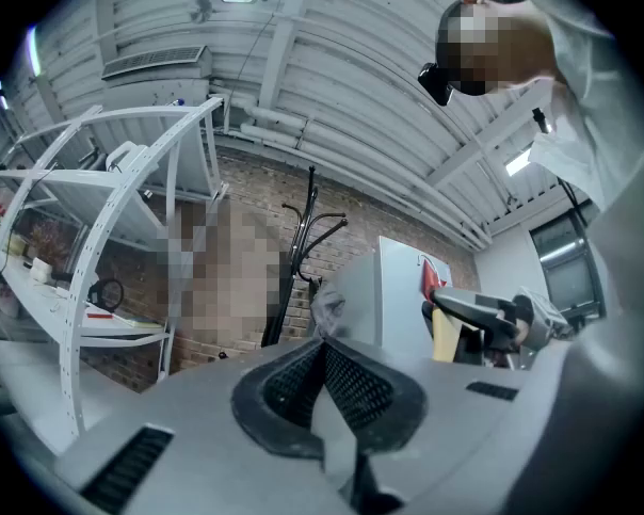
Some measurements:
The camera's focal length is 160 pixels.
Operator: Point to a rack, then give the depth in millimeters.
Robot: [296, 240], 575mm
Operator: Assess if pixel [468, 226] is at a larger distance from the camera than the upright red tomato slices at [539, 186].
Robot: No upright red tomato slices visible.
